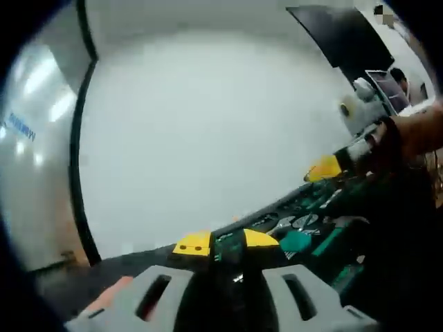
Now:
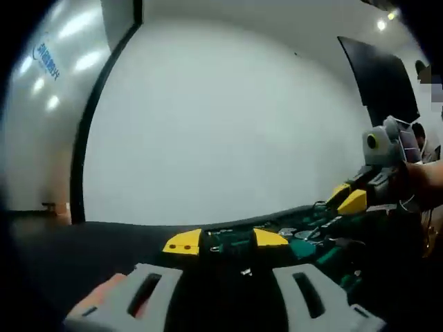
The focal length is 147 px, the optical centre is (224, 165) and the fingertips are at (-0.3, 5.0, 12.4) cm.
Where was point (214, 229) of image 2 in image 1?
[217, 236]
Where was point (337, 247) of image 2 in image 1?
[337, 230]
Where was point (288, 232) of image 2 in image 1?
[287, 222]
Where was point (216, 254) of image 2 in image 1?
[217, 262]
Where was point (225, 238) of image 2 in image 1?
[224, 245]
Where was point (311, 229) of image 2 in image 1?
[308, 213]
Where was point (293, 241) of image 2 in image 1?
[290, 232]
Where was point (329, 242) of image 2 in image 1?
[328, 226]
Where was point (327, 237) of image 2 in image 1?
[325, 220]
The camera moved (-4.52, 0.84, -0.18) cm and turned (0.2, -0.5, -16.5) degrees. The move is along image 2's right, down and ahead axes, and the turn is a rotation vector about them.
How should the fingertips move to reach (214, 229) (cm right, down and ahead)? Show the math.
Match in image 1: (217, 236)
Lens distortion: too large to triangulate
Estimated depth ≈ 36.3 cm
Right of the camera ≈ -2.6 cm
Down from the camera ≈ 17.0 cm
Offset = (right, down, depth) - fingertips = (-2.6, 17.0, 36.3) - (-0.3, 5.0, 12.4) = (-2.3, 12.0, 23.9) cm
Would the fingertips close on that exact spot? no
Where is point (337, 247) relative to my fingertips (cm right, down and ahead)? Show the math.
Match in image 1: (337, 230)
Lens distortion: too large to triangulate
Estimated depth ≈ 14.4 cm
Right of the camera ≈ 17.0 cm
Down from the camera ≈ 12.4 cm
Offset = (right, down, depth) - fingertips = (17.0, 12.4, 14.4) - (-0.3, 5.0, 12.4) = (17.3, 7.4, 2.0) cm
Would the fingertips close on that exact spot? no
